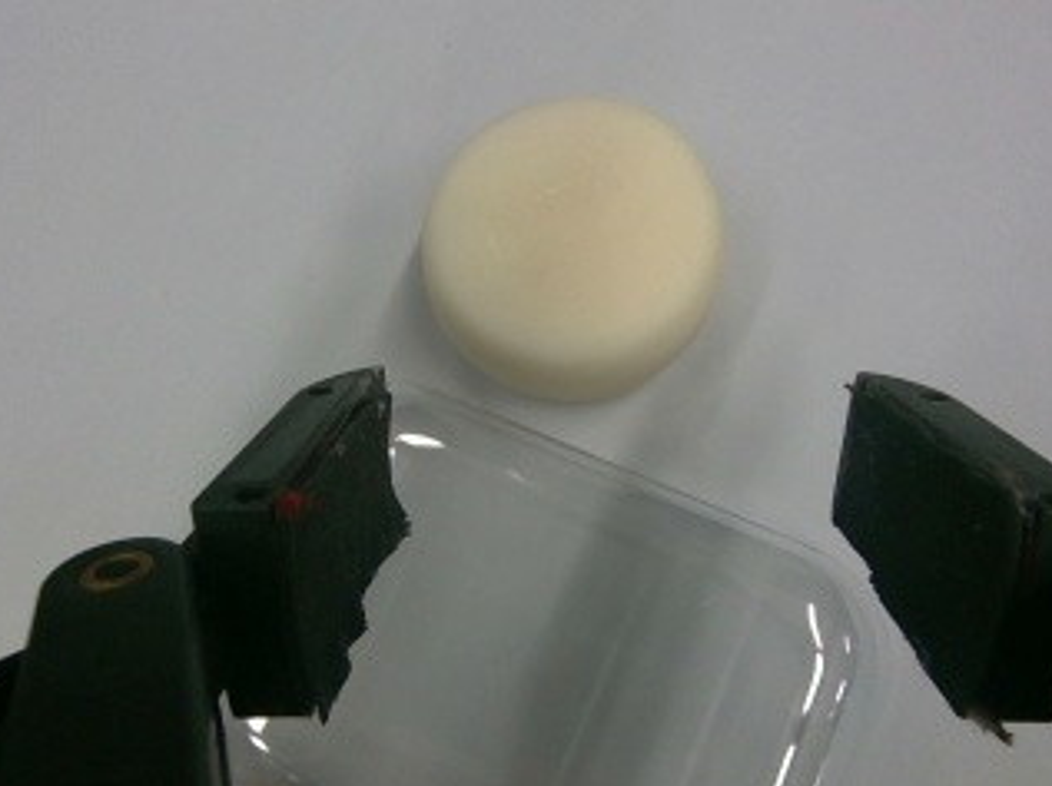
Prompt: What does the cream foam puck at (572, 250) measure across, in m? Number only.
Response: 0.063

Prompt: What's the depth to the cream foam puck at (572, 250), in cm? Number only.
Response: 14.7

